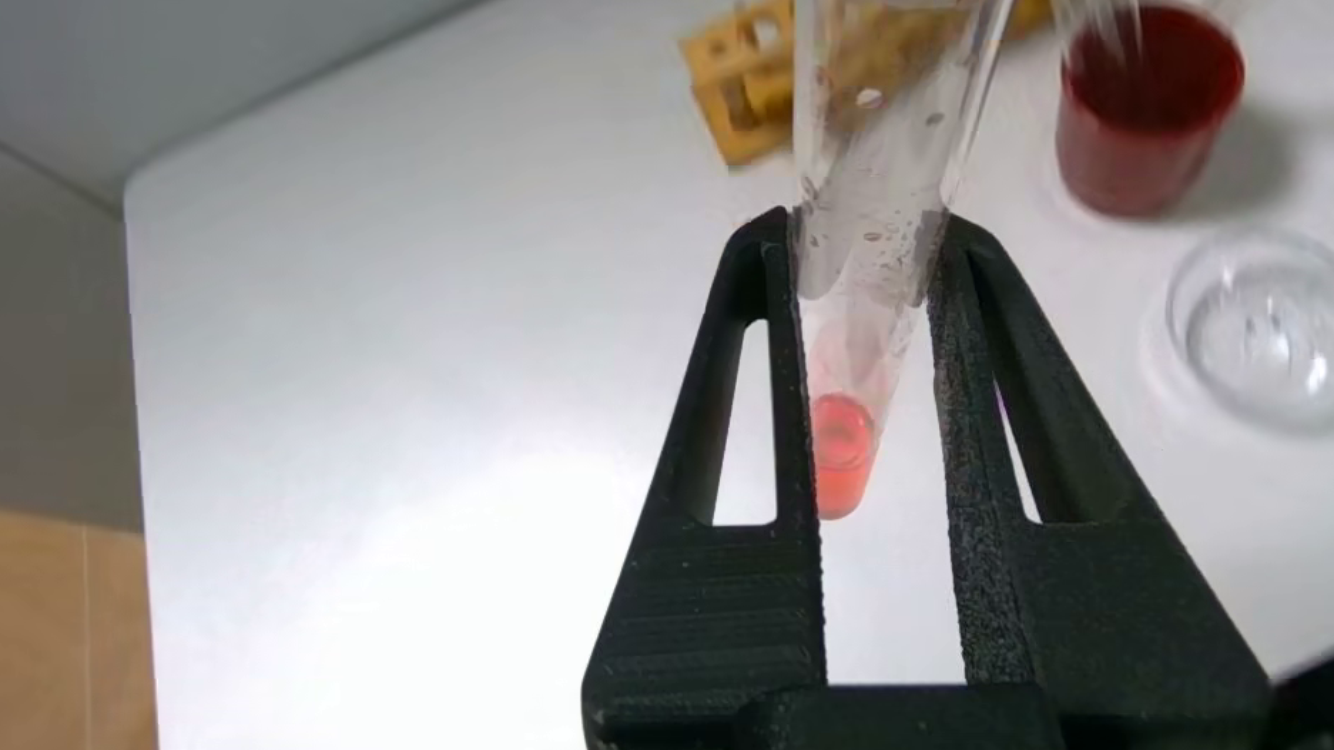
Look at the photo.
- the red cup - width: 7.9 centimeters
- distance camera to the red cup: 44.3 centimeters
